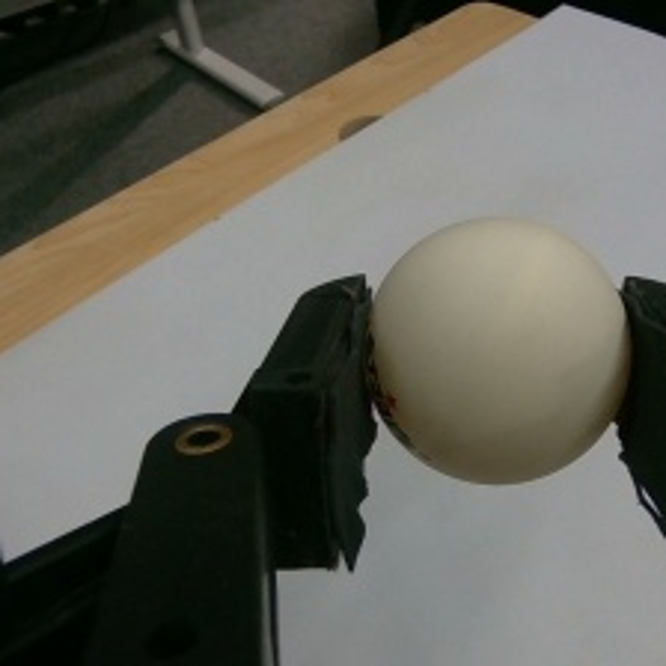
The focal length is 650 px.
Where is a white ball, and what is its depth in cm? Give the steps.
Pixel: (500, 340)
Edge pixels: (500, 221), (500, 483)
Span in pixels = 483 - 221 = 262 px
Actual span ≈ 3.9 cm
Depth = focal length · actual span / span in pixels = 650 · 3.9 / 262 = 9.7 cm
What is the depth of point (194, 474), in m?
0.065
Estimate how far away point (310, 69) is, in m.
1.698
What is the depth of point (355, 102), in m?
0.524
